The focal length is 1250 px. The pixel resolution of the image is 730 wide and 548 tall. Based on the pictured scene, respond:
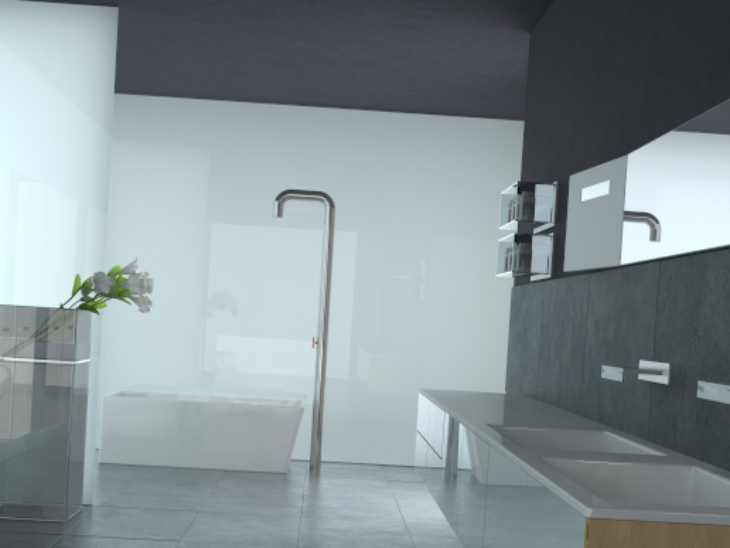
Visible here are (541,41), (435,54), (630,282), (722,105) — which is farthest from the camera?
(435,54)

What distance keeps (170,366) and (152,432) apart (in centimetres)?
133

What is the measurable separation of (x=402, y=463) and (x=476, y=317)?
69.1 inches

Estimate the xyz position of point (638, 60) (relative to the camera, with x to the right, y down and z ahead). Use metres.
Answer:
(1.32, -1.02, 6.13)

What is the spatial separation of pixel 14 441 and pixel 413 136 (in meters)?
6.24

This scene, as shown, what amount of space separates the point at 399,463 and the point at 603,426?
295 inches

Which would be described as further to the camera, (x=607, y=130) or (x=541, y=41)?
(x=541, y=41)

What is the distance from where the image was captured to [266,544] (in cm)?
828

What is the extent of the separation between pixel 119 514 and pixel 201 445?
9.88 ft

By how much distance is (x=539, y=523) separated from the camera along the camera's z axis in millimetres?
3783

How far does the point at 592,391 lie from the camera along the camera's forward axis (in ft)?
21.4

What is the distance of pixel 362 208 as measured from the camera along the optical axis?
13.5 m

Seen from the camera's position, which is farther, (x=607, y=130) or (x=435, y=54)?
(x=435, y=54)

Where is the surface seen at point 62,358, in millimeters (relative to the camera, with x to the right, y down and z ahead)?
(-2101, 592, 8715)

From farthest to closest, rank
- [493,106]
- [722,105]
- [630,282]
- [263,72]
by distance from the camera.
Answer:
[493,106], [263,72], [630,282], [722,105]

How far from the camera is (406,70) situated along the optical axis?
11359 millimetres

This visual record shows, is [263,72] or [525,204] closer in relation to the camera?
[525,204]

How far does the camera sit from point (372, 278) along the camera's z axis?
44.1ft

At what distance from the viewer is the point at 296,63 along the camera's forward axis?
11347 millimetres

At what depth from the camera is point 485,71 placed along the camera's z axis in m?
11.2

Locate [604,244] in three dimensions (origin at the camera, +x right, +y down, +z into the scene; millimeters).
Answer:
(1197, -146, 6283)

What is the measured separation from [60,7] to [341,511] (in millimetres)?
4428

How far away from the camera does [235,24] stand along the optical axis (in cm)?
1002
